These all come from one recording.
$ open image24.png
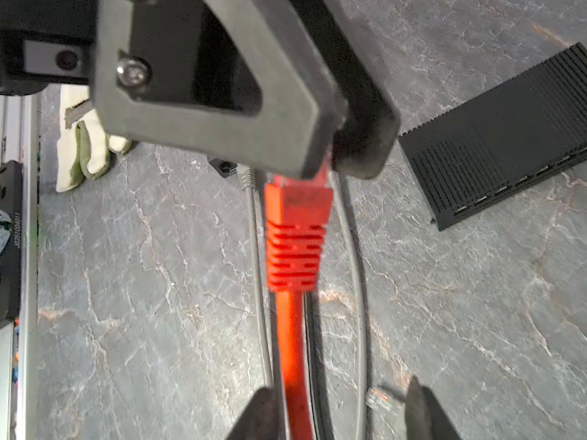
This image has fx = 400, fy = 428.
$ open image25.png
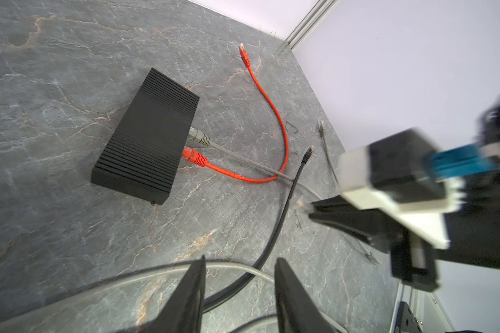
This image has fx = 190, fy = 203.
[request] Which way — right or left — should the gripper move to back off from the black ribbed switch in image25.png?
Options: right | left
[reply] right
